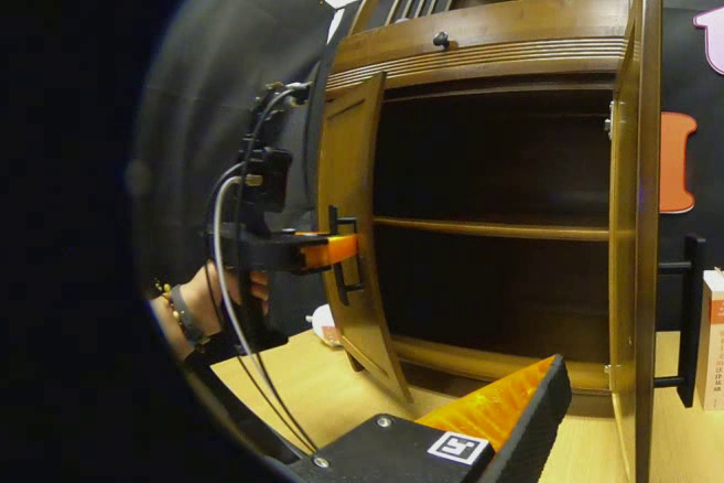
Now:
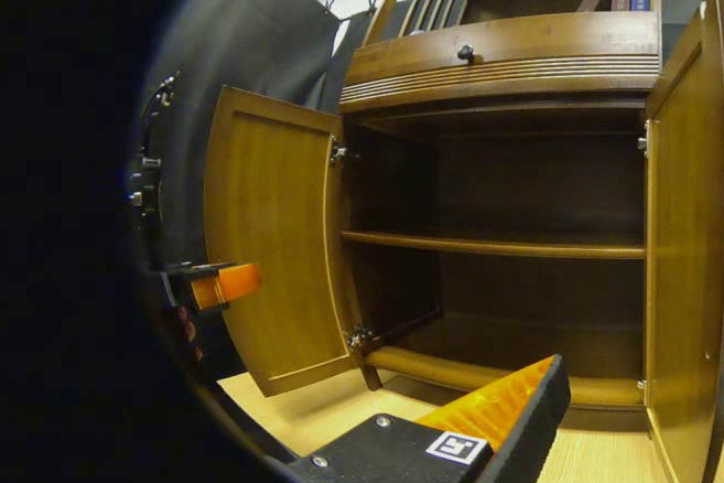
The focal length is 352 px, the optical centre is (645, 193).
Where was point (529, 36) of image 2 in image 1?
[506, 21]
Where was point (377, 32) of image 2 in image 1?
[363, 21]
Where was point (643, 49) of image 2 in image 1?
[614, 31]
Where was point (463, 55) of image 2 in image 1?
[438, 42]
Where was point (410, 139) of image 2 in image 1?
[396, 124]
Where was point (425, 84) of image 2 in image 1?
[406, 69]
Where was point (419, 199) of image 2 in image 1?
[405, 182]
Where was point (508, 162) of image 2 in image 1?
[491, 146]
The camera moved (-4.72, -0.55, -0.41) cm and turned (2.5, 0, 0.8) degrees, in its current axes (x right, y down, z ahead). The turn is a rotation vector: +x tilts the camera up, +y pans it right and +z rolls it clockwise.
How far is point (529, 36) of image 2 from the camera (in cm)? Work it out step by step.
Match in image 1: (506, 21)
Lens distortion: too large to triangulate
Depth by eye ≈ 48.5 cm
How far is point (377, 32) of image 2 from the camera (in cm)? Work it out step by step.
Match in image 1: (363, 21)
Lens distortion: too large to triangulate
Depth by eye ≈ 51.4 cm
